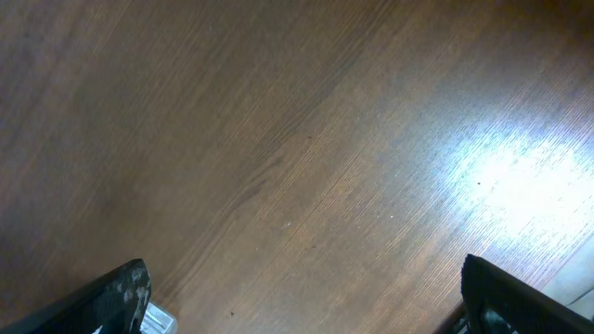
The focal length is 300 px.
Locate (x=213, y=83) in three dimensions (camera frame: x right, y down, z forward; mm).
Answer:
(-105, -108, 392)

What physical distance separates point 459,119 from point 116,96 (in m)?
0.451

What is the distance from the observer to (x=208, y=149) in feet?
1.317

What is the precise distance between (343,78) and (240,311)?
1.140 feet

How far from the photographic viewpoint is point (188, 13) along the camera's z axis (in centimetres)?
38.5

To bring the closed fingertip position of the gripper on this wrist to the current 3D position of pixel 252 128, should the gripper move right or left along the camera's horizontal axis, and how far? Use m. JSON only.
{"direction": "left", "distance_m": 0.054}

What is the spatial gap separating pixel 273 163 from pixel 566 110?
374mm

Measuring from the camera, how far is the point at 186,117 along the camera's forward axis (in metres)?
0.399

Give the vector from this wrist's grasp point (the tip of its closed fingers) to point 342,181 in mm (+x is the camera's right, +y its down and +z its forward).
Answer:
(63, -14, 302)

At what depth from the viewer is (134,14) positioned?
0.389 meters

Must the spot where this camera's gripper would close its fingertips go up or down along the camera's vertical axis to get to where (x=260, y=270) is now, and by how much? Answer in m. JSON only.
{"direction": "down", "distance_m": 0.109}

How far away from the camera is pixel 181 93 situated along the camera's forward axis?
0.396 m

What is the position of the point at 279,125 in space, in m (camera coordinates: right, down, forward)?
(-0.019, -0.052, 0.393)

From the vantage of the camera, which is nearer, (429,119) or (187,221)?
(429,119)

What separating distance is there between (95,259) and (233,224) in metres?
0.209

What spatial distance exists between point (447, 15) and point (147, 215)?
47.1 cm

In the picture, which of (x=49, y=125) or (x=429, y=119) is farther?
(x=49, y=125)

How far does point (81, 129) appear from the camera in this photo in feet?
1.340

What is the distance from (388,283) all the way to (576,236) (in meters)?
0.248

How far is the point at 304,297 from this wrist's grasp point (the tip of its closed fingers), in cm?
35.3

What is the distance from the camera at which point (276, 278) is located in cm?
41.5

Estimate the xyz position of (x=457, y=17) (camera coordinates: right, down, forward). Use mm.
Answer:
(201, -184, 368)

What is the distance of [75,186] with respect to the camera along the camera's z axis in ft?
1.368

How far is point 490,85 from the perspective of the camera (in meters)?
0.374
